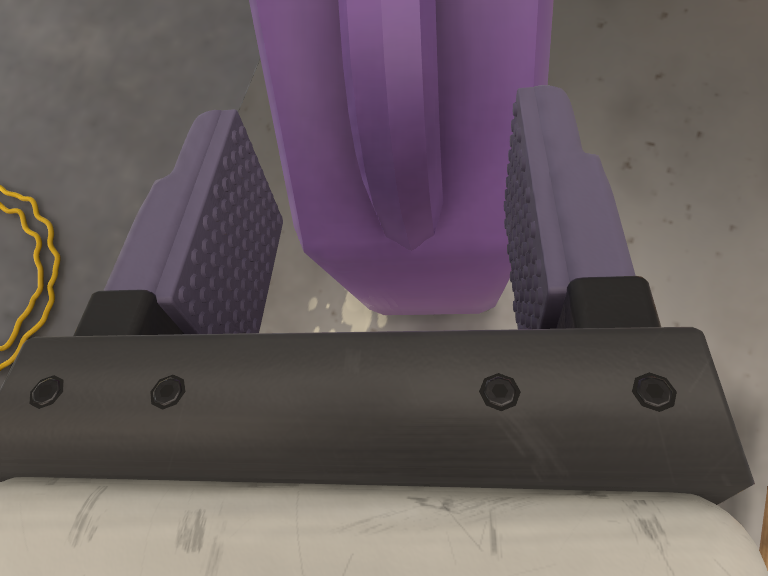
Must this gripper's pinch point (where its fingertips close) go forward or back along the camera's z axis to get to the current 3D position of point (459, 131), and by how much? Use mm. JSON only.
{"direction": "forward", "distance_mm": 47}

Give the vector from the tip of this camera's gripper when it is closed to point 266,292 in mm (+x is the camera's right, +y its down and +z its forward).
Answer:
(-30, 32, 4)

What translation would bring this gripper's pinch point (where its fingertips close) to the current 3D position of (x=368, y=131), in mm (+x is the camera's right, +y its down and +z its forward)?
(-4, -12, 14)

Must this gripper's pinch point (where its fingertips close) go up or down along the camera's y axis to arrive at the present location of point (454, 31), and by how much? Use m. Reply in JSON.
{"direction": "up", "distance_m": 0.048}

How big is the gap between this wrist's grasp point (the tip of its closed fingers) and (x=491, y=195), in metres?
0.070

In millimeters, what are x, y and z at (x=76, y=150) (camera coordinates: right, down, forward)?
(-889, -397, 1496)

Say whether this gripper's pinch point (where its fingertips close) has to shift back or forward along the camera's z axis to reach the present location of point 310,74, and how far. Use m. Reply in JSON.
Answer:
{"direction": "forward", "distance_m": 0.042}

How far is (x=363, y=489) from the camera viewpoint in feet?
0.199

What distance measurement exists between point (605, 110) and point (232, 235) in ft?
1.228

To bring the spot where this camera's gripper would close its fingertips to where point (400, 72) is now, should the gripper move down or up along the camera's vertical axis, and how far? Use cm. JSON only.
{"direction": "up", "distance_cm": 2.4}

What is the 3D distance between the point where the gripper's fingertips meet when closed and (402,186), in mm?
27

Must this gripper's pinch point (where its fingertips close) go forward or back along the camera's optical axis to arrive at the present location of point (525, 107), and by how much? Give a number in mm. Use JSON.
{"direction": "back", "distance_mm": 24}

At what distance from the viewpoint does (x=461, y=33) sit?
0.159 meters

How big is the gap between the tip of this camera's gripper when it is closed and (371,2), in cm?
4.0

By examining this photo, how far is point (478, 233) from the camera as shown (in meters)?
0.194

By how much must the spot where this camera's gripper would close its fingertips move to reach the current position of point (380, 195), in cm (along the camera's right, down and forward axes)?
(-0.1, 0.2, 3.3)

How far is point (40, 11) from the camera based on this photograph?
1606 millimetres

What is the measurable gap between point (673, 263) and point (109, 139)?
1551 mm

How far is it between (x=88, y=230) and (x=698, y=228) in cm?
150.3

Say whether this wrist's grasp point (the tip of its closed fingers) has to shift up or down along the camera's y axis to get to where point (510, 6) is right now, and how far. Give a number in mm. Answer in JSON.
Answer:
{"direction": "up", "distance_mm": 53}
